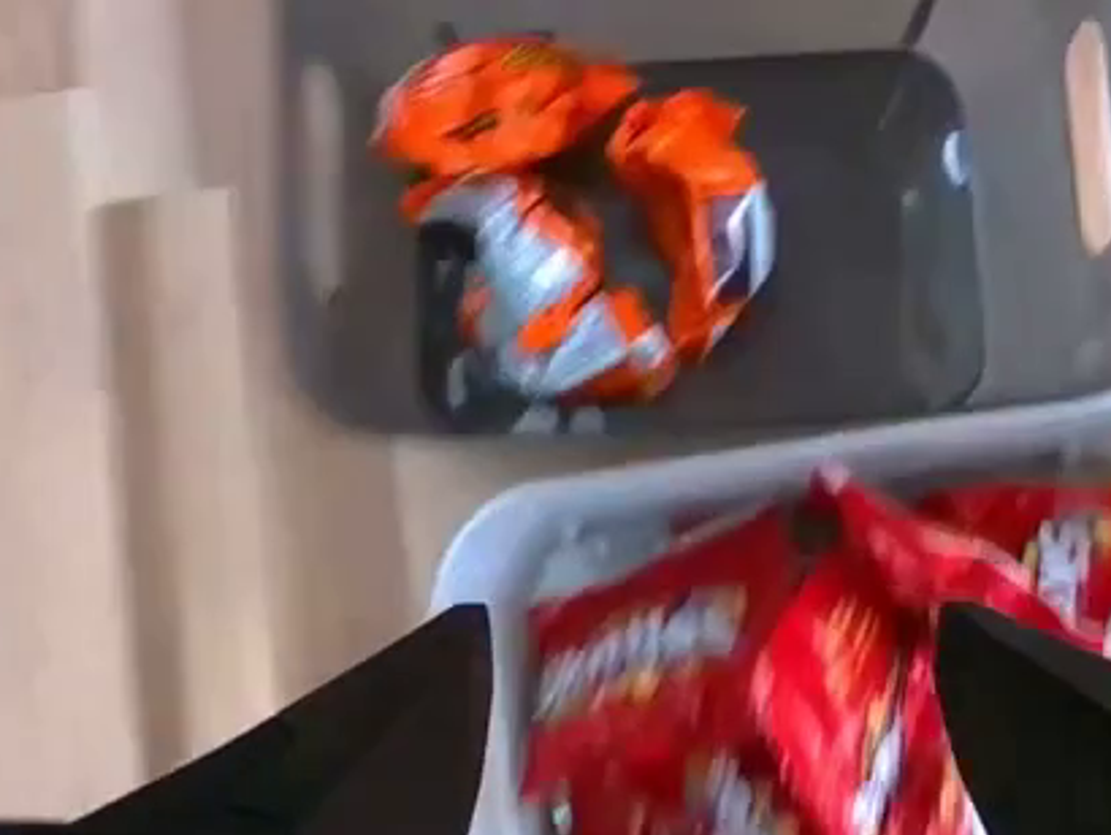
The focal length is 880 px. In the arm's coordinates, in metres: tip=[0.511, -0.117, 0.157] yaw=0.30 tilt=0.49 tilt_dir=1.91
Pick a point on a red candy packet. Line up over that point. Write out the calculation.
Red candy packet: pixel (646, 641)
Going straight down, the gripper lands at: (695, 622)
Error right in the image ≈ -0.012 m
Error up in the image ≈ -0.005 m
Image right, in the arm's axes = (cos(yaw), sin(yaw)) = (cos(0.30), sin(0.30)) = (0.955, 0.296)
Image up, in the arm's axes = (-sin(yaw), cos(yaw)) = (-0.296, 0.955)
Move = error right * image right + error up * image up = -0.012 * (0.955, 0.296) + (-0.005) * (-0.296, 0.955) = (-0.010, -0.008) m
Target = tip + move = (0.511, -0.117) + (-0.010, -0.008) = (0.501, -0.125) m
Length of the move = sqrt((-0.010)^2 + (-0.008)^2) = 0.013 m
Lined up to begin with (within 0.02 m)? 0.013 < 0.02, so yes
